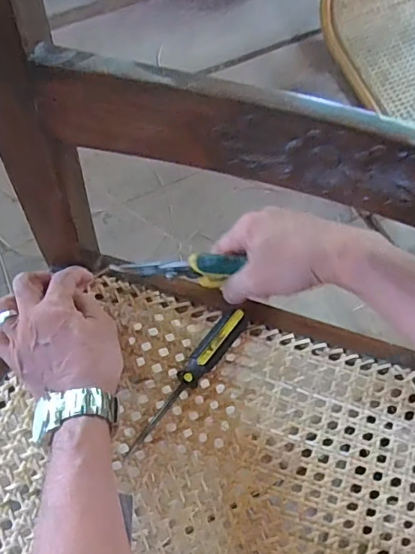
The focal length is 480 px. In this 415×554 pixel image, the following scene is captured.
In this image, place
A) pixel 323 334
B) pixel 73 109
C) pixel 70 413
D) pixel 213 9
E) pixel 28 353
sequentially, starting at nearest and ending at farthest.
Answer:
1. pixel 73 109
2. pixel 70 413
3. pixel 28 353
4. pixel 323 334
5. pixel 213 9

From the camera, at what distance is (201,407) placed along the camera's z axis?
16.65 inches

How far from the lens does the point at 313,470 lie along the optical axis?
403 mm

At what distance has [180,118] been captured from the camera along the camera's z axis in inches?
12.52

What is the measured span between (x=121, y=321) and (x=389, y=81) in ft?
3.397

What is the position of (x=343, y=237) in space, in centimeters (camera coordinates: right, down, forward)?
(10.2, -2.8, 37.7)

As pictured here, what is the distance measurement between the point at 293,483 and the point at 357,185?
0.805ft

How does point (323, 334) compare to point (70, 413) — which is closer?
point (70, 413)

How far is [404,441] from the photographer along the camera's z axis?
1.383 feet

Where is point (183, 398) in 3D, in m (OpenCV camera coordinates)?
(-0.022, 0.111, 0.427)

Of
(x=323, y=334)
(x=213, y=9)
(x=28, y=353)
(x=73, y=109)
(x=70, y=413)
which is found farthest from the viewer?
(x=213, y=9)

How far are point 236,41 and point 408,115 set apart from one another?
47.6cm

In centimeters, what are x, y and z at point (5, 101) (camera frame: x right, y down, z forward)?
(-13.1, -11.1, 32.5)

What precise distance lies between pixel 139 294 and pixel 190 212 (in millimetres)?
622

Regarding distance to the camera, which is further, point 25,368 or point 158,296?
point 158,296

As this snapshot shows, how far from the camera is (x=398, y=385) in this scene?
1.469 ft

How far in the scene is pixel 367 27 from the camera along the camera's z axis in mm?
1271

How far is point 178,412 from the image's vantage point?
16.47 inches

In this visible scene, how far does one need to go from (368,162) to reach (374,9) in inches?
45.98

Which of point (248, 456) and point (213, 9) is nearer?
point (248, 456)

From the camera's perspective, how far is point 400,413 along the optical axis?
43.4 centimetres

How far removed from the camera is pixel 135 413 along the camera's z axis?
41.7 cm

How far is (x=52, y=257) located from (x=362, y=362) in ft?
1.039
